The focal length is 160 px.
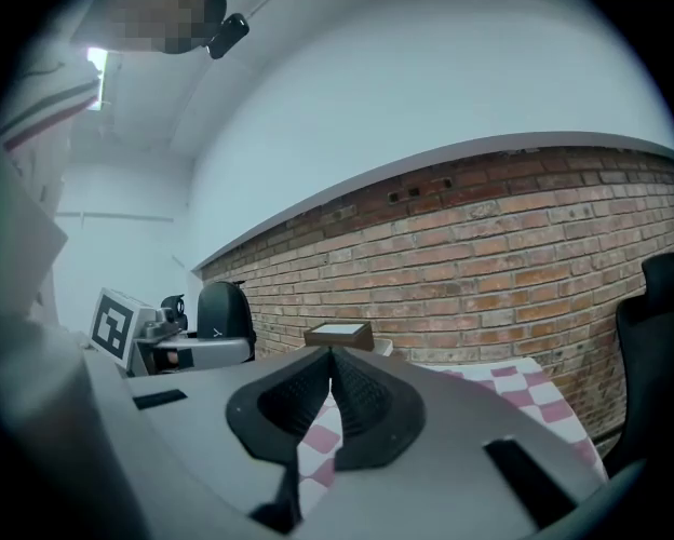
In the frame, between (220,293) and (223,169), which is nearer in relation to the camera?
(220,293)

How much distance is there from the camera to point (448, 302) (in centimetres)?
47.6

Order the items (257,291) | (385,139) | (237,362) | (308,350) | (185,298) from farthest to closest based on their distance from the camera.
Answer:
(185,298) → (257,291) → (385,139) → (237,362) → (308,350)

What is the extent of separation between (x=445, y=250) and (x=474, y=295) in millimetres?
176

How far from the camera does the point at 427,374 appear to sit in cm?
6.6

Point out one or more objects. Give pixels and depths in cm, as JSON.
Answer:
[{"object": "case", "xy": [224, 309], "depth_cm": 16.0}]

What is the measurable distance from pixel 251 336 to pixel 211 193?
164.2 cm

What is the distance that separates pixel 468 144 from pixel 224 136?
1876 mm

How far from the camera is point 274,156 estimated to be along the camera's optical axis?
0.686 meters

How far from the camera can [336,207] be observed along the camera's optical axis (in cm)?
68.7

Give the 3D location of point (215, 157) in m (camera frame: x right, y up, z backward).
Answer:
(-1.186, 1.104, -1.181)

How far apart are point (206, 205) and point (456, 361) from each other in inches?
80.29

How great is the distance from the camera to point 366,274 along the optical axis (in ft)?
2.060

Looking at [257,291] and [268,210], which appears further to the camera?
[257,291]

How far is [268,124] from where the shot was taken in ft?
2.374

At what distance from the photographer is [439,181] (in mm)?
471

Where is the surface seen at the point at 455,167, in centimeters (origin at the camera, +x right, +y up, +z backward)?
(40.8, 35.0, -43.5)

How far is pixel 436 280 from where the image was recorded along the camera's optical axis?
49.5cm
